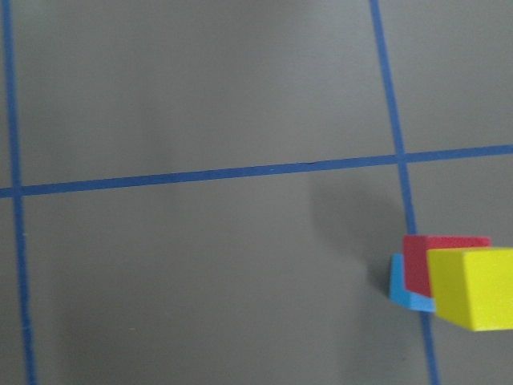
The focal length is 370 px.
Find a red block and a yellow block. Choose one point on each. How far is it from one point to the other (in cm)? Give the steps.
Red block: pixel (415, 246), depth ≈ 31.0 cm
Yellow block: pixel (470, 280), depth ≈ 24.3 cm
Gap in the image plane ≈ 1.5 cm
Depth gap = 31.0 - 24.3 = 6.7 cm
Distance = sqrt(gap in the image plane^2 + depth gap^2) = sqrt(1.5^2 + 6.7^2) = 6.9 cm
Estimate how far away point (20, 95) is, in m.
0.405
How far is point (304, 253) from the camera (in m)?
0.392
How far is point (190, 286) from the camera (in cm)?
38.7
